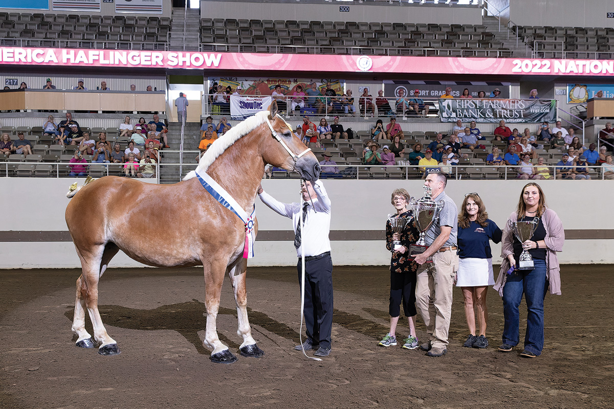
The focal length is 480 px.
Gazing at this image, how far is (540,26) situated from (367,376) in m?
26.5

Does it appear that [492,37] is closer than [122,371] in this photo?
No

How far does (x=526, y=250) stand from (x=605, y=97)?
758 inches

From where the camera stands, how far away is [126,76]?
21766mm

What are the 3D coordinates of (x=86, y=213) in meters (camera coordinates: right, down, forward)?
(-2.42, 0.10, 5.23)

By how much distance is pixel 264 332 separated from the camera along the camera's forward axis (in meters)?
6.27

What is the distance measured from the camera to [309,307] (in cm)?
552

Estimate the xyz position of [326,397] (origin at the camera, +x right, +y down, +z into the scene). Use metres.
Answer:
(0.17, 1.67, 4.11)

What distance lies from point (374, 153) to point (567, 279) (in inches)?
243

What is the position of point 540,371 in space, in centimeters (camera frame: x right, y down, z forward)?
(235, 169, 479)

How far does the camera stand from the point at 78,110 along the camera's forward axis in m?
17.7

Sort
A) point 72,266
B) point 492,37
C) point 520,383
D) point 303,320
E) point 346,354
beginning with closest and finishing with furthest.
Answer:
point 520,383
point 346,354
point 303,320
point 72,266
point 492,37

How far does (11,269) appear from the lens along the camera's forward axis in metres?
12.2

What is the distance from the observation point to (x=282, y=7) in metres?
25.6

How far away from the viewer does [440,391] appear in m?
4.27

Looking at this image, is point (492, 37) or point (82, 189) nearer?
point (82, 189)

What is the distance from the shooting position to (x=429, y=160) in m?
14.3

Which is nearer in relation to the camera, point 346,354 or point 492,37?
point 346,354

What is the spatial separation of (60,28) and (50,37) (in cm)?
101

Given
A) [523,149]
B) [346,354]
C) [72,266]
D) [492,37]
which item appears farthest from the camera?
[492,37]

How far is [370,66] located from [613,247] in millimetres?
11964

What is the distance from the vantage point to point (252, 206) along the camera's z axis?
5.11 metres

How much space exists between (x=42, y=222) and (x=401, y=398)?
439 inches
